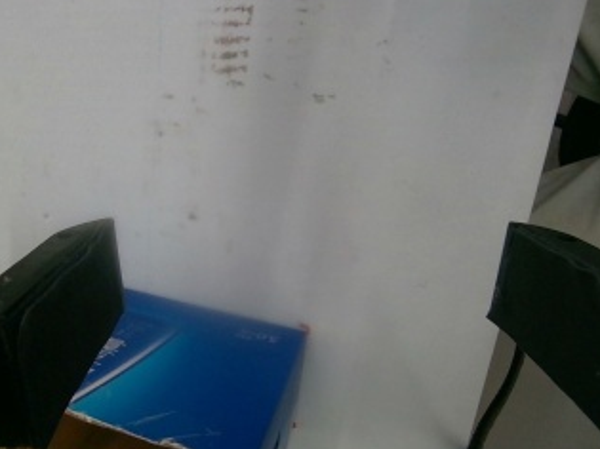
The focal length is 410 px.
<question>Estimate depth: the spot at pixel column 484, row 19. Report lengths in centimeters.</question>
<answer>29.0 cm</answer>
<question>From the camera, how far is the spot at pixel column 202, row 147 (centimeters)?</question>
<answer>33.9 cm</answer>
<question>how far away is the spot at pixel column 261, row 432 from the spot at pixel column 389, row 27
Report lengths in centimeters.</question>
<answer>28.1 cm</answer>
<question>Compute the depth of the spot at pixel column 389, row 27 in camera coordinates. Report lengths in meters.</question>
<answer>0.300 m</answer>
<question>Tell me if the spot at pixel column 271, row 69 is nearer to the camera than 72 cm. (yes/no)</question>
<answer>yes</answer>
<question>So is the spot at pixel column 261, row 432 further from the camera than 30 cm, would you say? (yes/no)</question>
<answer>no</answer>
